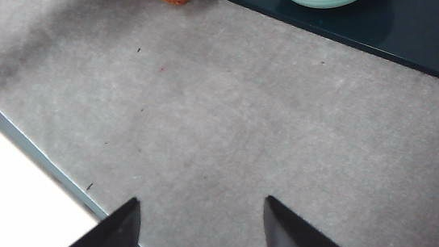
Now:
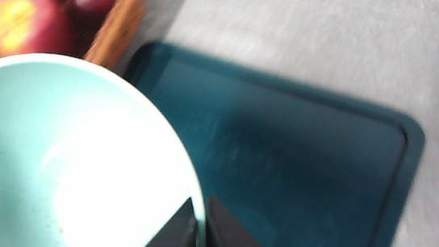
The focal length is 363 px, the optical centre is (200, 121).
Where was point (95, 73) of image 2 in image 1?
out of view
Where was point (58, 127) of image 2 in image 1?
out of view
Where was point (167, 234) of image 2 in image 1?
on the gripper
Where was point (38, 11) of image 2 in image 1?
out of view
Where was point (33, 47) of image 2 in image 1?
out of view
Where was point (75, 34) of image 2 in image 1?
out of view
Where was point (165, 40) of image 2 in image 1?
out of view
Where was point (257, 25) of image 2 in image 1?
out of view
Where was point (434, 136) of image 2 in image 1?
out of view
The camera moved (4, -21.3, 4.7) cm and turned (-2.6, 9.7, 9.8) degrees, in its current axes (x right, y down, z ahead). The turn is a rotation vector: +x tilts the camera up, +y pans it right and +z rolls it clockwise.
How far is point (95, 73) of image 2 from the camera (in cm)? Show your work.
Match in image 1: out of view, so can't triangulate
Depth by eye: about 12.5 cm
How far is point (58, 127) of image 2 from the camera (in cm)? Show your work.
Match in image 1: out of view, so can't triangulate
Depth by eye: about 16.6 cm
